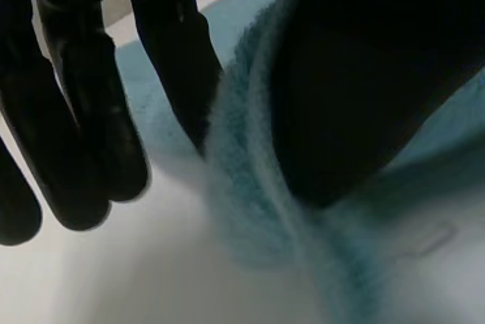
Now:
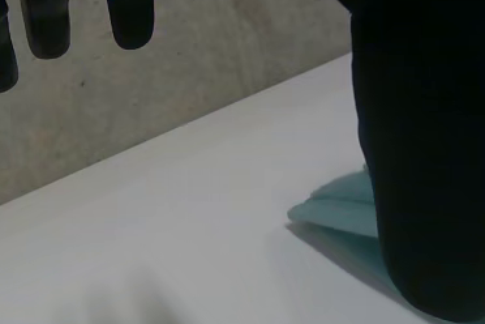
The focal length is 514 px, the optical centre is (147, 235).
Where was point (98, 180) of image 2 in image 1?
out of view
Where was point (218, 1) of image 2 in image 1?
out of view
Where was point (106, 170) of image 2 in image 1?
out of view
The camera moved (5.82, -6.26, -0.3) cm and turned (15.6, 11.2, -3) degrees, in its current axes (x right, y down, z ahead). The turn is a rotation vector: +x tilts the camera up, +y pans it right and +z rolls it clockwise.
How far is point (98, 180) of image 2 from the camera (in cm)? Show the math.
Match in image 1: out of view, so can't triangulate
Depth by eye ≈ 60.4 cm
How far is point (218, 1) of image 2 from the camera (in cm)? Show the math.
Match in image 1: out of view, so can't triangulate
Depth by eye ≈ 65.0 cm
